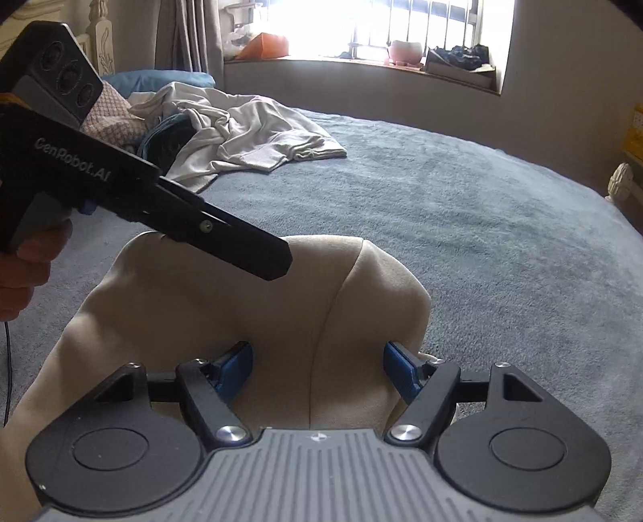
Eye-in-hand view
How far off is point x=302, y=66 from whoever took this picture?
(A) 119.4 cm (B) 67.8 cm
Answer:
(A)
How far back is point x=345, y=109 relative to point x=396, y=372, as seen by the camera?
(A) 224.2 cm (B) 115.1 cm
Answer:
(B)
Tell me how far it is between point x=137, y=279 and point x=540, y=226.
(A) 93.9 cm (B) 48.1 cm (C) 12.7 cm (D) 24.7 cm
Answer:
(B)
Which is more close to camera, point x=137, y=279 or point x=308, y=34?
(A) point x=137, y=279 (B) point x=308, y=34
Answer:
(A)
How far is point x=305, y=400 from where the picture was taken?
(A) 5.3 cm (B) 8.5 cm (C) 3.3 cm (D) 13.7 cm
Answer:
(D)
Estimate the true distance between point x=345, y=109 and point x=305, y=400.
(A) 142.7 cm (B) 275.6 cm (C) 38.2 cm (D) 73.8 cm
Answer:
(A)
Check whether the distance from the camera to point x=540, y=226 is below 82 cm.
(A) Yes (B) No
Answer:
(A)
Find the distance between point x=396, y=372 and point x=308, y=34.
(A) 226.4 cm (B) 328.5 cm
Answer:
(A)
